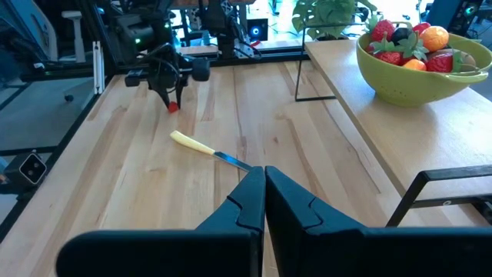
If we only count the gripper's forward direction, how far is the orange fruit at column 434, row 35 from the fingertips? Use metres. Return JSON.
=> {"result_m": 0.218}
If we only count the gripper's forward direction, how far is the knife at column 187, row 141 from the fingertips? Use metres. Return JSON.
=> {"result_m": 0.379}
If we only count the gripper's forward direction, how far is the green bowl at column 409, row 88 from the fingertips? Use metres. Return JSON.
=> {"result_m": 0.193}
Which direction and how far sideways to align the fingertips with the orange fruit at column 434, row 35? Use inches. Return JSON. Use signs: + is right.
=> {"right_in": 8.4}
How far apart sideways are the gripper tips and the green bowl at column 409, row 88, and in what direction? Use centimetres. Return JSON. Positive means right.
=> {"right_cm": 18.0}
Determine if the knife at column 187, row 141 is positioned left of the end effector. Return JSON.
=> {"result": true}
